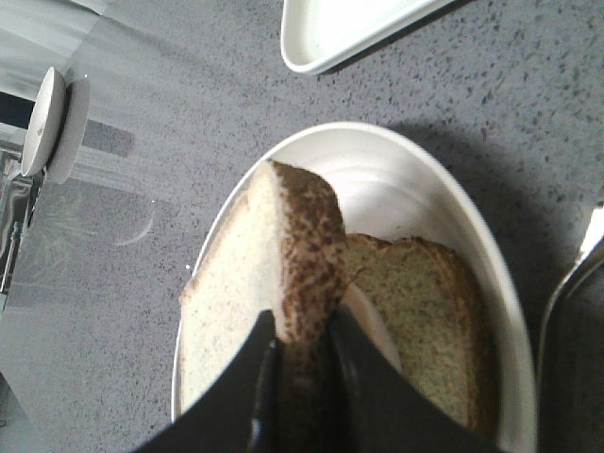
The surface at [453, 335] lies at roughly 12.8 cm from the camera.
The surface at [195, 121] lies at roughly 35.3 cm from the camera.
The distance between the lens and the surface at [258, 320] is 10.6 cm.
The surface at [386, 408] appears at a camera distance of 7.0 cm.
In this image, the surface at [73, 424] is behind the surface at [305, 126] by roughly 18.6 cm.
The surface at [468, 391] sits 12.2 cm from the camera.
